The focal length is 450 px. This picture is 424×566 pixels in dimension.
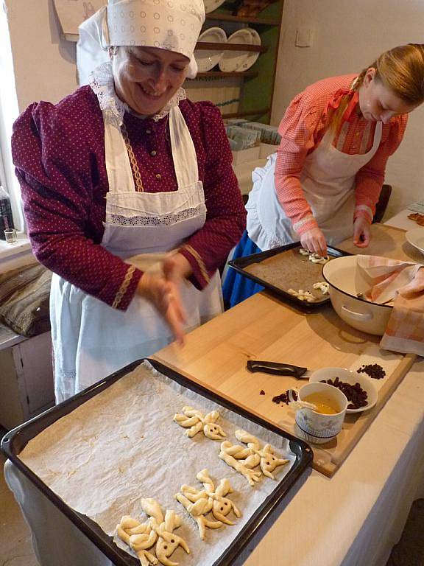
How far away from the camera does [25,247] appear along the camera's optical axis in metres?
1.83

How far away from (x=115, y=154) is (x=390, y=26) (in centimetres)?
230

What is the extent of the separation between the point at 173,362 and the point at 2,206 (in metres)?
1.25

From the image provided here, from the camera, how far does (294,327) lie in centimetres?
112

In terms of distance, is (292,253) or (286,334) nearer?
(286,334)

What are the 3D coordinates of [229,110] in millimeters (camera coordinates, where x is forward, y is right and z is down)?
(3129, 121, -1211)

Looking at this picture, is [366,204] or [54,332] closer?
[54,332]

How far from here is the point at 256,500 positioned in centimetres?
69

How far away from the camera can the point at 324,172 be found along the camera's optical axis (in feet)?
5.13

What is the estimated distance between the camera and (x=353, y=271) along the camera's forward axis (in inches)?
48.7

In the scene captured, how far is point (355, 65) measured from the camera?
2695 millimetres

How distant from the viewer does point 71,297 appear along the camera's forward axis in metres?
1.12

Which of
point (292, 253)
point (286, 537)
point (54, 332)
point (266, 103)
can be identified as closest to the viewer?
point (286, 537)

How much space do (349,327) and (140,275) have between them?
55 cm

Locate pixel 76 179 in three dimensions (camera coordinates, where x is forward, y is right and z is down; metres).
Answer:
(0.90, -0.27, -0.21)

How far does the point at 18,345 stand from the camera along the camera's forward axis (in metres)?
1.63

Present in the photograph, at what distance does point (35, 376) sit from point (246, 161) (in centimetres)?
181

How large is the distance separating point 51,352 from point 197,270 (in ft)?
3.14

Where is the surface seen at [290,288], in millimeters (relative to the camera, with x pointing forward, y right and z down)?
(1274, 224, 16)

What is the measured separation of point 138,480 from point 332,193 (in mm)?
1276

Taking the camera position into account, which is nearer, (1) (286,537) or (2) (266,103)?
(1) (286,537)

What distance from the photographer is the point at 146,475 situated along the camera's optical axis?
72cm

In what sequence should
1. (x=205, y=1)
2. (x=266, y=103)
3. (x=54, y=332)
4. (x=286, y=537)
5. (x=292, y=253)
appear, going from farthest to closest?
1. (x=266, y=103)
2. (x=205, y=1)
3. (x=292, y=253)
4. (x=54, y=332)
5. (x=286, y=537)
